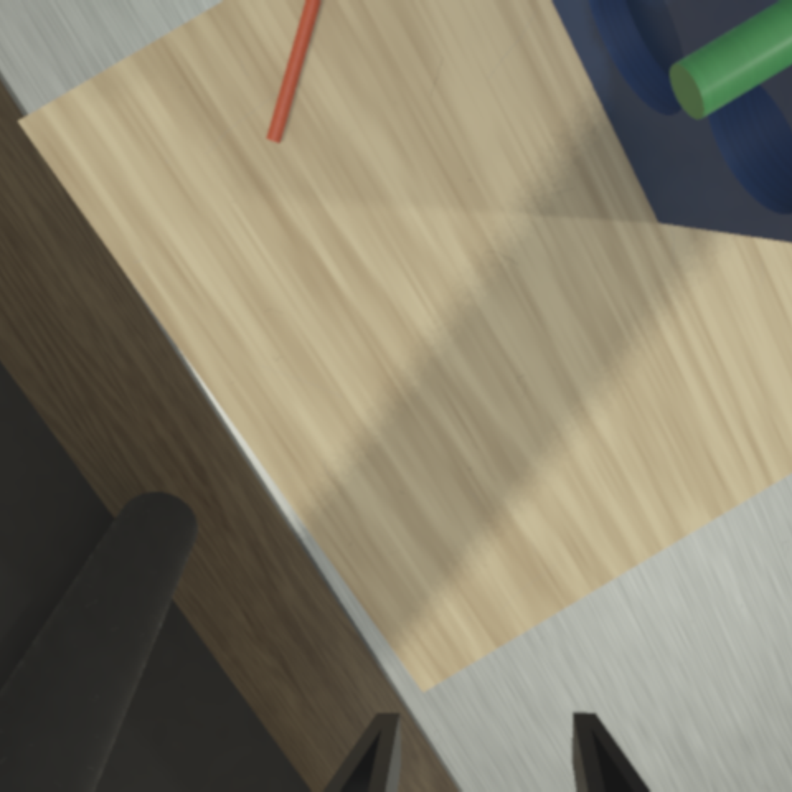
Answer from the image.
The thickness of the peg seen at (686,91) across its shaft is 0.010 meters.
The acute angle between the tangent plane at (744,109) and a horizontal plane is 14°.
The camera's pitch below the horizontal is 75°.
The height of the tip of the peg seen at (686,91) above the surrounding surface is 0.031 meters.
